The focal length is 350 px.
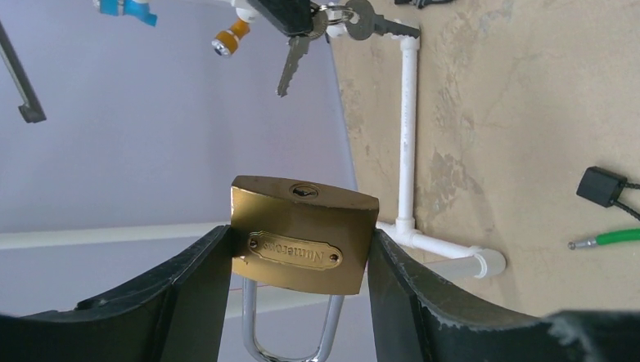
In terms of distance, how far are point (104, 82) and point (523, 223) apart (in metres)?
0.77

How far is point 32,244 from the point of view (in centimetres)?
56.1

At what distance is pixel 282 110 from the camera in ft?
2.76

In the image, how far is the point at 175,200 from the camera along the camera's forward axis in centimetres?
68.5

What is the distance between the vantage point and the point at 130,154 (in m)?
0.67

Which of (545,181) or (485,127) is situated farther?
(485,127)

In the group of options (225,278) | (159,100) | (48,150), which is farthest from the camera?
(159,100)

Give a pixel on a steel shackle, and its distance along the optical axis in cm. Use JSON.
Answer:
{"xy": [290, 340], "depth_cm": 71.0}

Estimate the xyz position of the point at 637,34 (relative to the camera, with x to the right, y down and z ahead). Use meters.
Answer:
(0.308, -0.142, 0.337)

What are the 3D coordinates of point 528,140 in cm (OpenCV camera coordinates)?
(26.3, -5.2, 44.1)

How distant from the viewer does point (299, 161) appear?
2.694 feet

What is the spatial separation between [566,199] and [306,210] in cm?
39.8

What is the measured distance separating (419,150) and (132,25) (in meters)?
0.66

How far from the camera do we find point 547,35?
0.41 metres

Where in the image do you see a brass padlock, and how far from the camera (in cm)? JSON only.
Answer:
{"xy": [303, 243], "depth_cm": 13.1}

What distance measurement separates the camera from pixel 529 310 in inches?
17.54

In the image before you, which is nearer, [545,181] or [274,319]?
[545,181]

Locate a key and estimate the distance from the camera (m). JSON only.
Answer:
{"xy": [374, 23], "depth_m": 0.168}

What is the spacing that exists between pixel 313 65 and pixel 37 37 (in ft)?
1.91

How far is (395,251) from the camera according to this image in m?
0.11
